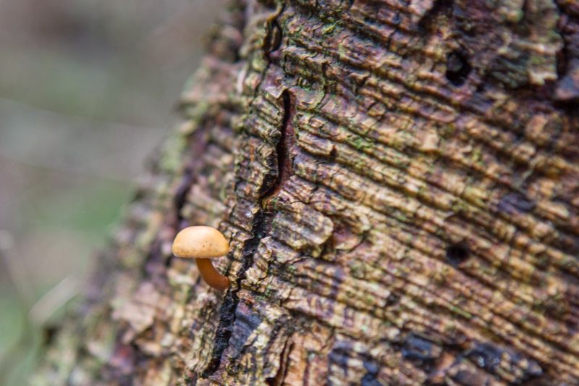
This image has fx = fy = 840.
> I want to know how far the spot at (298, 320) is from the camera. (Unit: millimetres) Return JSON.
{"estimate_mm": 179}
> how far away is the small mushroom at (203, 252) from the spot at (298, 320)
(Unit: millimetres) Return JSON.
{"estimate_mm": 25}
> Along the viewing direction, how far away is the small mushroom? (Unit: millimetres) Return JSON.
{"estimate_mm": 182}
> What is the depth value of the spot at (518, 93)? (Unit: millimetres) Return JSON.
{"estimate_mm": 172}
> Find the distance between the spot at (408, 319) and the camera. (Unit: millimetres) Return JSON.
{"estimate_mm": 178}
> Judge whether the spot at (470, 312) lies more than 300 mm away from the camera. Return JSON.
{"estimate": false}
